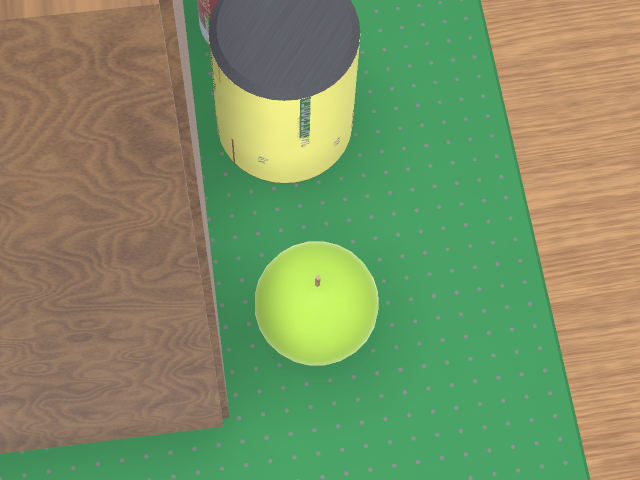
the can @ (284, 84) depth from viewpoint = 75.3 centimeters
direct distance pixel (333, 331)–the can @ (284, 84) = 12.3 centimeters
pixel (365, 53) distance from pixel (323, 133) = 9.7 centimeters
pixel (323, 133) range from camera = 80.4 centimeters
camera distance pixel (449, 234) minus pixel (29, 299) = 25.2 centimeters
